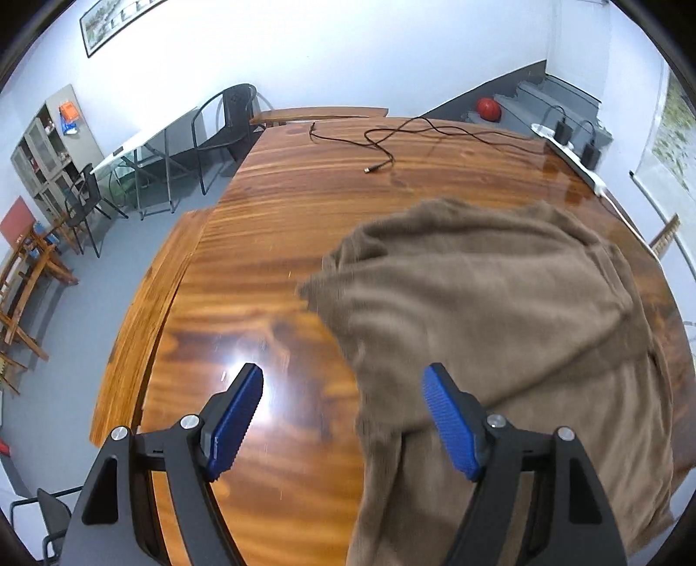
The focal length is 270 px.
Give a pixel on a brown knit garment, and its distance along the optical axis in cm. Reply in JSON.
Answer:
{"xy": [500, 314], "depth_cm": 22.3}

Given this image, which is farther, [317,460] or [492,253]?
[492,253]

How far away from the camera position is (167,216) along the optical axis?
5.808 ft

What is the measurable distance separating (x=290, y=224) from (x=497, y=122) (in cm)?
208.4

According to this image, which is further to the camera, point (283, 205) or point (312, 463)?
point (283, 205)

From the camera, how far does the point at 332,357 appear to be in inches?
10.30

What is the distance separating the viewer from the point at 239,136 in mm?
1558

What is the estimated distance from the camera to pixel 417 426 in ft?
0.641

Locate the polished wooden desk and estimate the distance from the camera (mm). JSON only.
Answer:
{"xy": [269, 226], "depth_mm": 380}

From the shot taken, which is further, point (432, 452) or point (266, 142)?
point (266, 142)

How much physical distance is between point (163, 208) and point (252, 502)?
2405 mm

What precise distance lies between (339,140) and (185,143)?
1.997 metres

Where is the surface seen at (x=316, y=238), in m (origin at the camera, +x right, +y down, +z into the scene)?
(-0.036, -0.080, 0.354)

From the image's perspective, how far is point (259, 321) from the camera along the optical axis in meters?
0.292

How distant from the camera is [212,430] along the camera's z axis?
0.067m

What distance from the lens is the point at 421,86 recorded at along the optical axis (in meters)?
1.497

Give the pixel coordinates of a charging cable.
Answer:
(380, 144)

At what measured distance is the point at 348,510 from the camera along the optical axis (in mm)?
179

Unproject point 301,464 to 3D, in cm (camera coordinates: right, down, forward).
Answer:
(-3.7, 15.0, 20.6)

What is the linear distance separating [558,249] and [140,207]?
2.750m
